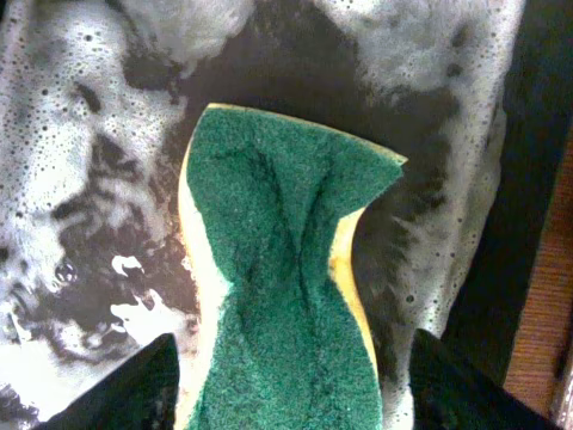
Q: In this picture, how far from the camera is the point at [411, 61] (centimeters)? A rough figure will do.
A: About 15 centimeters
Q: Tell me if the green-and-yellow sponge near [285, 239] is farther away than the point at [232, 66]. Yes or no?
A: No
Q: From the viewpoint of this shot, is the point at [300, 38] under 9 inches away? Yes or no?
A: Yes
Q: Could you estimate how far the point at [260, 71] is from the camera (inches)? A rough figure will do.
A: About 6 inches
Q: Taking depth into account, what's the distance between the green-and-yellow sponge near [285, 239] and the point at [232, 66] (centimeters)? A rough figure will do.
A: About 7 centimeters
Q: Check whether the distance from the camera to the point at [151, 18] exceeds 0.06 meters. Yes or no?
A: Yes
